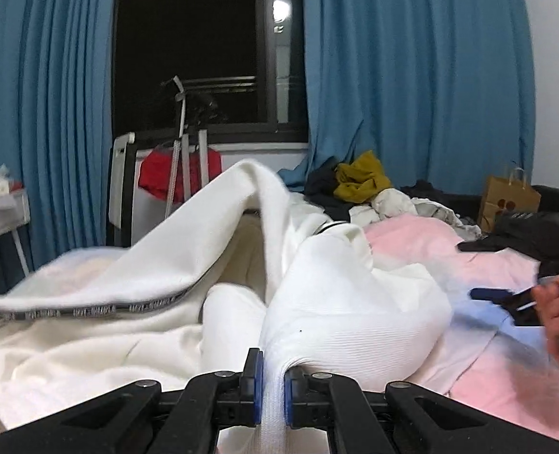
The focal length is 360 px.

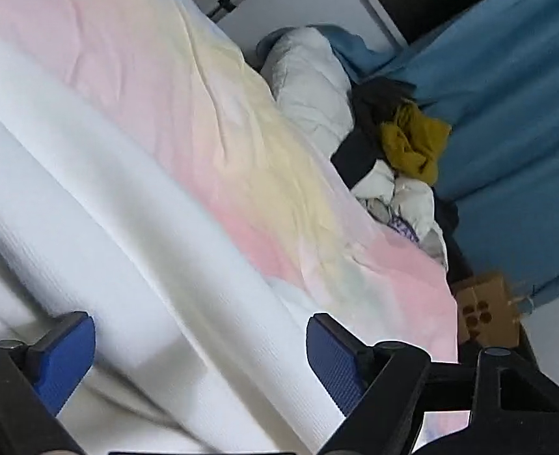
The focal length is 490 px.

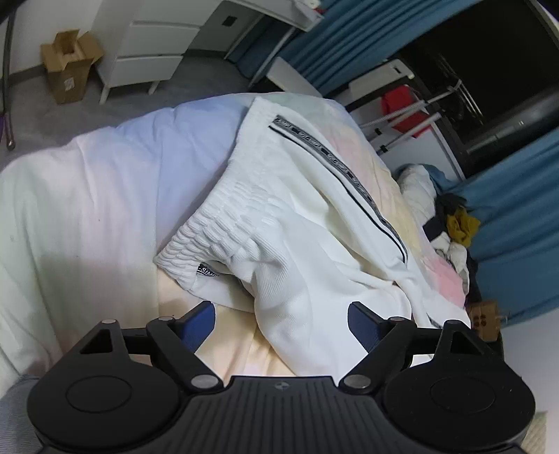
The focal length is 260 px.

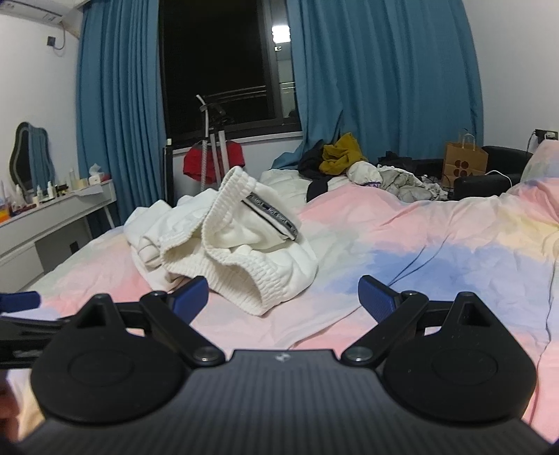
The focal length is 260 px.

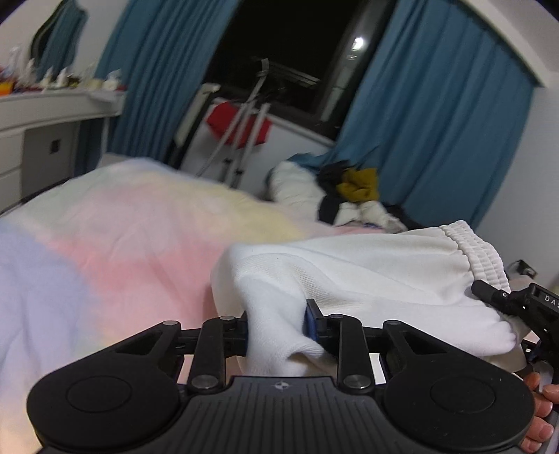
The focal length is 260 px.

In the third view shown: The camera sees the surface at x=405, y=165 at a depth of 1.45 m.
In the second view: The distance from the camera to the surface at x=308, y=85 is 1.20 m.
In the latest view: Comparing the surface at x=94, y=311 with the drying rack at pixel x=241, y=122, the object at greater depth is the drying rack at pixel x=241, y=122.
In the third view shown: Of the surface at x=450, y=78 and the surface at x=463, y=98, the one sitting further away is the surface at x=463, y=98.
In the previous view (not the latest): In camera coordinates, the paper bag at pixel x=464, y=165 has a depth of 1.39 m.
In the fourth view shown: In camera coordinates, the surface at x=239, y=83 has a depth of 1.75 m.
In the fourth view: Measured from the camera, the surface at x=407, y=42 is 1.42 m away.
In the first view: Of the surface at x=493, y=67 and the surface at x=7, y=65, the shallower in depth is the surface at x=7, y=65.
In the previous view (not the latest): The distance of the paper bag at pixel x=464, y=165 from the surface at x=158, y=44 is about 2.37 m.
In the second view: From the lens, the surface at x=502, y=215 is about 1.94 m away.
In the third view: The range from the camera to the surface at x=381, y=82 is 1.09 m.
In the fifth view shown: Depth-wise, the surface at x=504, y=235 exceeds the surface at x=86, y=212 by 1.15 m.
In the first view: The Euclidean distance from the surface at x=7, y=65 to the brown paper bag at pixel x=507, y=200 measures 2.83 m.
